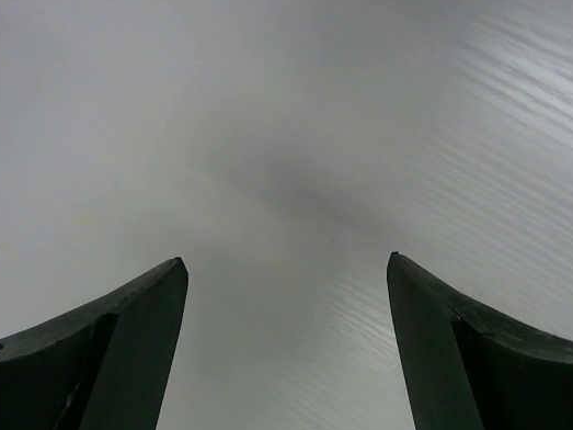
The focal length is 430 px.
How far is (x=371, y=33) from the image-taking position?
184 mm

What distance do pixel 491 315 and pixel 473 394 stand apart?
0.021 m

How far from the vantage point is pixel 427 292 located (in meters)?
0.105

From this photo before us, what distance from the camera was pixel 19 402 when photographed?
6.4cm

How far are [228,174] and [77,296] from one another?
0.124m

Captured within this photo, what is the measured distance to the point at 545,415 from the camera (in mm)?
54

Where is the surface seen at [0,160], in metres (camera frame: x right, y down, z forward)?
(-0.168, -0.032, 0.258)

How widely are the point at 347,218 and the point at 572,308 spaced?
0.103 meters

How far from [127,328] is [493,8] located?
17.5cm

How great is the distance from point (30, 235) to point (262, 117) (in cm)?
16.3

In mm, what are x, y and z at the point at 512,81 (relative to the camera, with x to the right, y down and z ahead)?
(92, -54, 171)

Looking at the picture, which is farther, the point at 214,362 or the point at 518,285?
the point at 214,362

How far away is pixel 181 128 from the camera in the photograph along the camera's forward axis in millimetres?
219

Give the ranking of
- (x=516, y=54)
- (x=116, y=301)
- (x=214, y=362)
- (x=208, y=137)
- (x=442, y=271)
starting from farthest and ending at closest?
(x=214, y=362)
(x=208, y=137)
(x=442, y=271)
(x=516, y=54)
(x=116, y=301)

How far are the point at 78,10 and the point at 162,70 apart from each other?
0.058 meters

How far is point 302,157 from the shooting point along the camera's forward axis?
203 mm

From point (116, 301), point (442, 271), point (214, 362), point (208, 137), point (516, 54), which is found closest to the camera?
point (116, 301)

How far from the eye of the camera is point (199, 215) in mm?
224

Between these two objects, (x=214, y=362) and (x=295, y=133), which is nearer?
(x=295, y=133)

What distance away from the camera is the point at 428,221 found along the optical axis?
0.190 m

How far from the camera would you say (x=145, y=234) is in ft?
0.775

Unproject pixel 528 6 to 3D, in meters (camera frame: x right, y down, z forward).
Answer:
(0.095, -0.082, 0.165)

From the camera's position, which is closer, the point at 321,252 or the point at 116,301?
the point at 116,301
